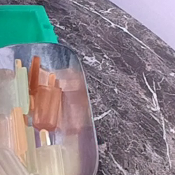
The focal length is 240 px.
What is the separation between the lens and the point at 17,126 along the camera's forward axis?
10.1 cm

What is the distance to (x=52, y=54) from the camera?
0.128 metres

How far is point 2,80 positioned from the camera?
113mm

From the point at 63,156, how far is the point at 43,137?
0.012 m

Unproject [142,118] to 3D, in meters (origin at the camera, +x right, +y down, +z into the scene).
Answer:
(0.076, 0.041, 0.321)

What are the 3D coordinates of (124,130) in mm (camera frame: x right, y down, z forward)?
(46, 52, 293)

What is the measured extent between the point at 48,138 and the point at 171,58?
1.427 feet

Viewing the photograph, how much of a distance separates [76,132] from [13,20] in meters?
0.139

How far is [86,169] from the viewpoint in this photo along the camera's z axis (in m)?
0.096

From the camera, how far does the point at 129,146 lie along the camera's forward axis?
11.00 inches

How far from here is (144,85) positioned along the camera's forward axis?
0.376 metres

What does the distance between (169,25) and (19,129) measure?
0.523 metres

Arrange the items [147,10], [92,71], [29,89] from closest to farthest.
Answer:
[29,89], [92,71], [147,10]

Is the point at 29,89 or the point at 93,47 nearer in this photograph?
the point at 29,89

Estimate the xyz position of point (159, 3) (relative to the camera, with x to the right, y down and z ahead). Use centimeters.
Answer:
(17.9, -19.8, 53.7)

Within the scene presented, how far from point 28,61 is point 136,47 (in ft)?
1.183

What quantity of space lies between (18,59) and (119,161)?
182mm

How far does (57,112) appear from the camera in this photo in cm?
11.0

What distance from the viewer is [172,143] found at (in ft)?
1.022

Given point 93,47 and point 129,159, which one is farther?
point 93,47

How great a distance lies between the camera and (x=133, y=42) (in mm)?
466

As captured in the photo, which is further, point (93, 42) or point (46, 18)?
point (93, 42)

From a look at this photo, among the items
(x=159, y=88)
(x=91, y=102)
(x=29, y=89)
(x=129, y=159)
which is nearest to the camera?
(x=29, y=89)
